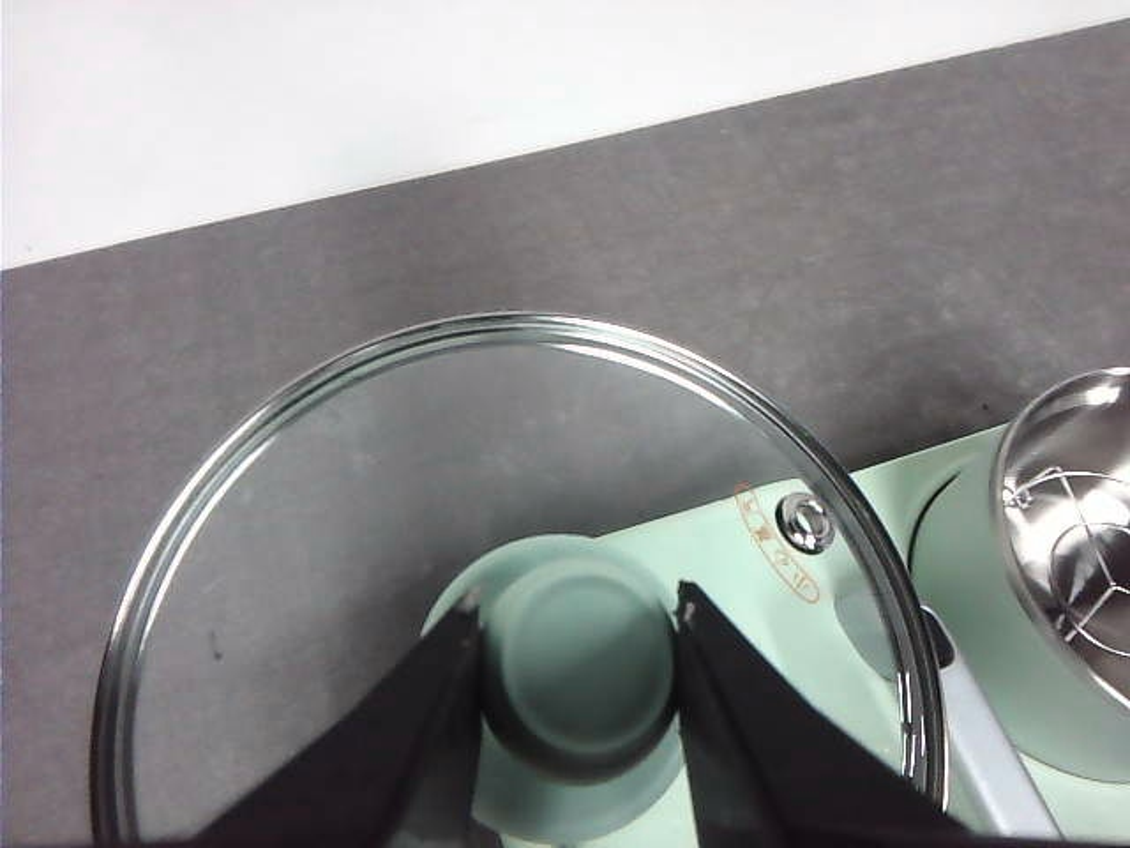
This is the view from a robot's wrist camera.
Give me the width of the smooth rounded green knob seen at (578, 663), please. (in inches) Close to 1.0 in.
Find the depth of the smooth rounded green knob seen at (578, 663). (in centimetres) The camera is 10.5 cm from the smooth rounded green knob seen at (578, 663).
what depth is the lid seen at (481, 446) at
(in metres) Approximately 0.408 m.
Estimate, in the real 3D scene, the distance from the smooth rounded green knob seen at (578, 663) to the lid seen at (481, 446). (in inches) It comes to 12.1 in.
